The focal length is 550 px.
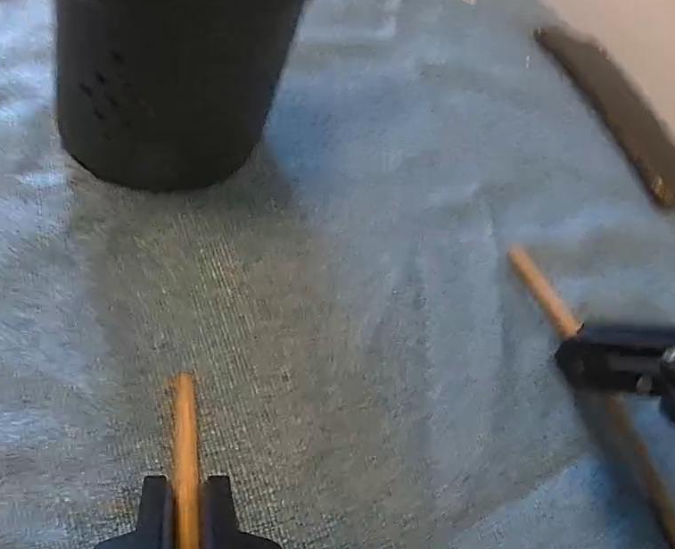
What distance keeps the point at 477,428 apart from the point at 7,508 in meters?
0.136

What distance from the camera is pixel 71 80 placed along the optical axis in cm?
13.8

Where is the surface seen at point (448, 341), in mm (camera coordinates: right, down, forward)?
(37, 21, 178)

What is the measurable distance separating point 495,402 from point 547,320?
0.159ft

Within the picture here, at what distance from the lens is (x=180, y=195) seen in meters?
0.172

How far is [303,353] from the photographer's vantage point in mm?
156

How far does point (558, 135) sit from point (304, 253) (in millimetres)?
191

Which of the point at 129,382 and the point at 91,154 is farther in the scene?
the point at 91,154

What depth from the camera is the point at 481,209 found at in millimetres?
221

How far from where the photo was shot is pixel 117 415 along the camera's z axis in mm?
127

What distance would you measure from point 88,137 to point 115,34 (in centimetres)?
4.3

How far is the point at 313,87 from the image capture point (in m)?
0.229

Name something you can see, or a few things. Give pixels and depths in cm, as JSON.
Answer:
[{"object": "black holder", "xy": [183, 50], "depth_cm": 12.7}, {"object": "wooden chopstick", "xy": [185, 436], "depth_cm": 12.4}]

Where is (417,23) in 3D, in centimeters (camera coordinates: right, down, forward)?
(5.5, -14.7, 30.1)

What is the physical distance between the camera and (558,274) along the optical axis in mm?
218

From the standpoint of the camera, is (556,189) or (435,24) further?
(435,24)

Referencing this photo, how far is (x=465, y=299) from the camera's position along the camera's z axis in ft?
0.625
